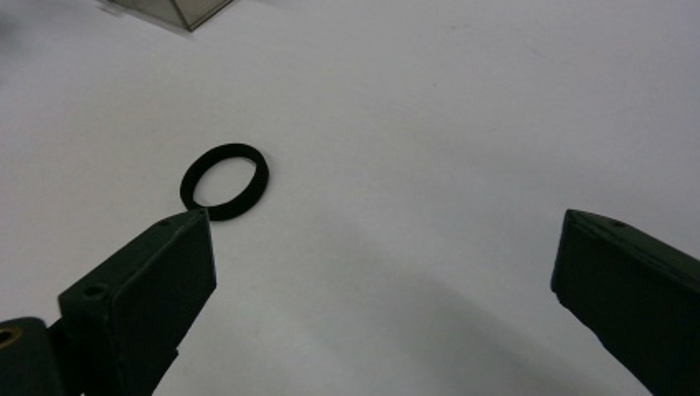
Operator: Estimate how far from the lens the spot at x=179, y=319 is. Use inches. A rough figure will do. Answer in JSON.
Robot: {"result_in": 3}
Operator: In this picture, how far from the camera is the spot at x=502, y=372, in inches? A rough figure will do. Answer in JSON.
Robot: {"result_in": 5}
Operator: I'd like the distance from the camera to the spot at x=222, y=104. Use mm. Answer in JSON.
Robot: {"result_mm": 231}
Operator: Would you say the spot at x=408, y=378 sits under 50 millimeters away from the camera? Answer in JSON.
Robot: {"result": false}
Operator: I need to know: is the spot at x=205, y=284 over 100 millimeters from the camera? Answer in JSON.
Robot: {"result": false}
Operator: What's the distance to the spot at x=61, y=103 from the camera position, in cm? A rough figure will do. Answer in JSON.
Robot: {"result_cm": 26}
